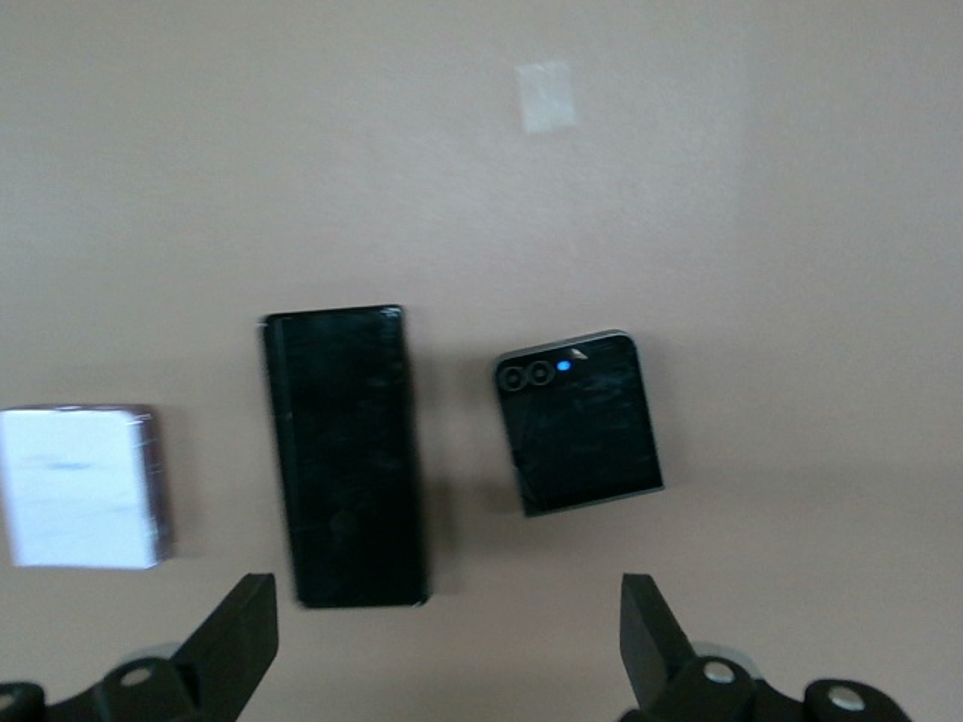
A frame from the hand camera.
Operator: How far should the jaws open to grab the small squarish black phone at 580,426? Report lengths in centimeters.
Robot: 7.0 centimeters
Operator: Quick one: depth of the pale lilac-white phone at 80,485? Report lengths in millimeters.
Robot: 298 millimeters
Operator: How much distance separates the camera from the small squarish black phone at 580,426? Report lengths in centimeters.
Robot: 28.7 centimeters
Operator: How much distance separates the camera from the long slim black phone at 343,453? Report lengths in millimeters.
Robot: 295 millimeters
